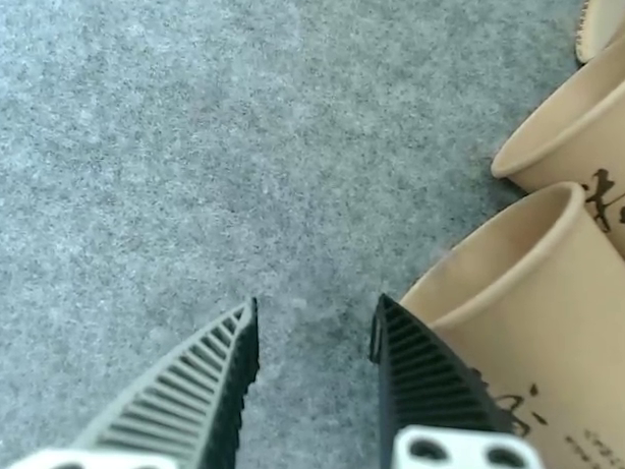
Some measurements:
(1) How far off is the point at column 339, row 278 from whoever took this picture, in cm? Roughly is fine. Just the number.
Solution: 17
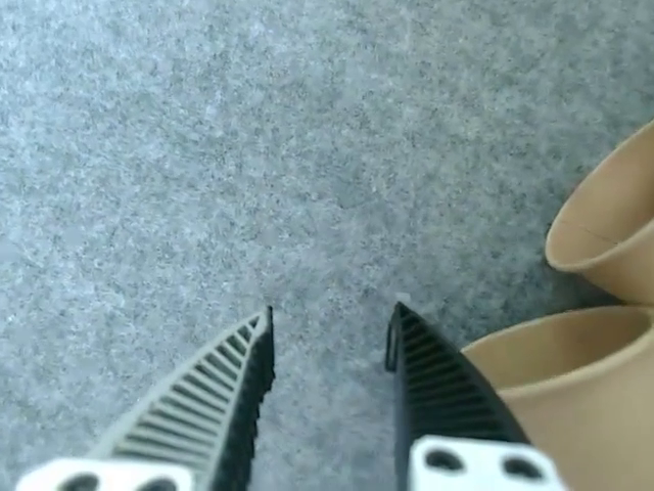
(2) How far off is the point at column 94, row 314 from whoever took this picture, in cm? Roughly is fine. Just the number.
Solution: 18
